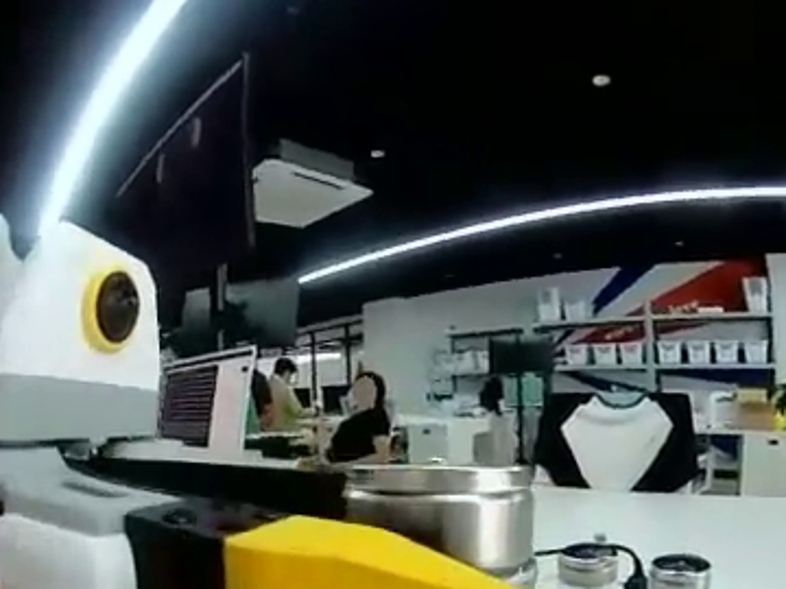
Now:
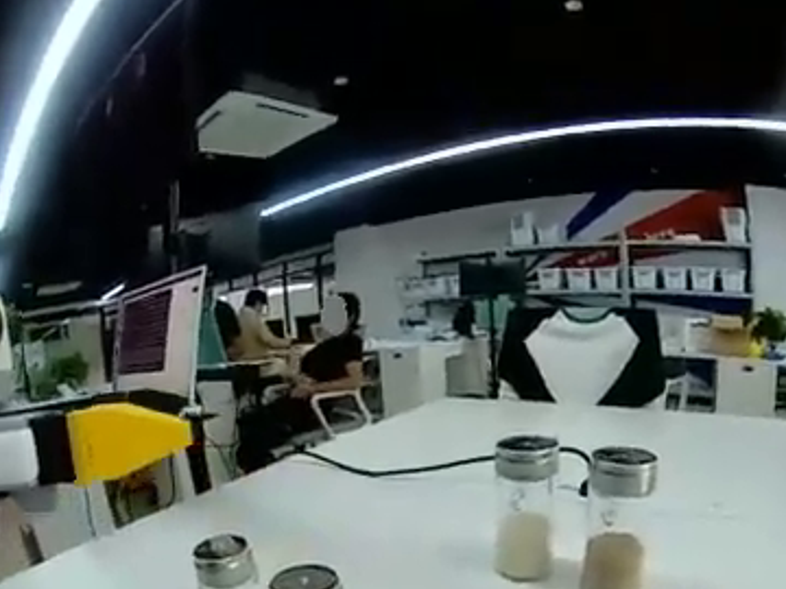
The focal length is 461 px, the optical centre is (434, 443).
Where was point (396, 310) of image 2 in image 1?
[423, 384]
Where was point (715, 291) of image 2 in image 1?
[738, 363]
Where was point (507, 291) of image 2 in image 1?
[535, 368]
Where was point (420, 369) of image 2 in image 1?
[448, 446]
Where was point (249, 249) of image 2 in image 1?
[289, 322]
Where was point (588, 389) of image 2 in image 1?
[622, 475]
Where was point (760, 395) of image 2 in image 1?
[785, 467]
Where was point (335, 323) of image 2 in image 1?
[363, 399]
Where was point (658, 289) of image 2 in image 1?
[682, 363]
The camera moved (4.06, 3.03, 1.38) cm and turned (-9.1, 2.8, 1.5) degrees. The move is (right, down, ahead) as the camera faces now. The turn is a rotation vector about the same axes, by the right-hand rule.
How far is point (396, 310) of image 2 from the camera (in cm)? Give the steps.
Match in image 1: (423, 384)
Lens distortion: small
Corrected for the turn = (423, 384) rotated by (9.1, -2.8, -1.5) degrees = (397, 308)
Shift in y = 308 − 310 = -2 px, too small to triangulate
Estimated depth ≈ 567.9 cm
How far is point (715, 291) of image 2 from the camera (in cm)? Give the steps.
Match in image 1: (738, 363)
Lens distortion: too large to triangulate
Estimated depth ≈ 392.0 cm
